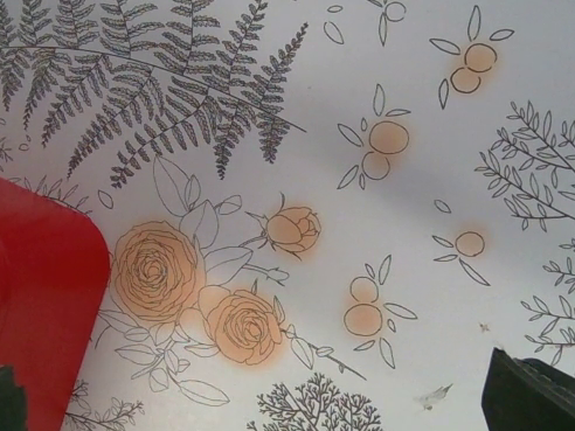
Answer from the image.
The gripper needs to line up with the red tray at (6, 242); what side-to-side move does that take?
Left 7.8cm
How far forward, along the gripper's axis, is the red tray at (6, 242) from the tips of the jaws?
5.8cm
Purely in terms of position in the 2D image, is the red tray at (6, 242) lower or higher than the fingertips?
Higher
